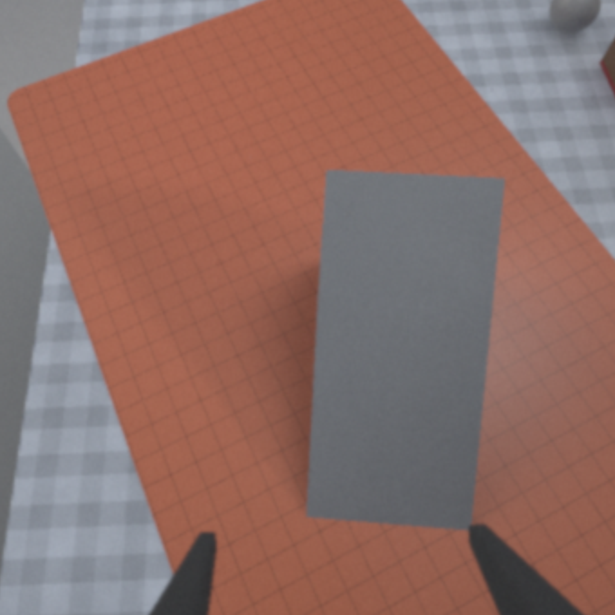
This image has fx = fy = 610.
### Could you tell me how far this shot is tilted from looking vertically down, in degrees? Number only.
21

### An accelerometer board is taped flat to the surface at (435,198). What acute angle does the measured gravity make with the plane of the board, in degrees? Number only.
56

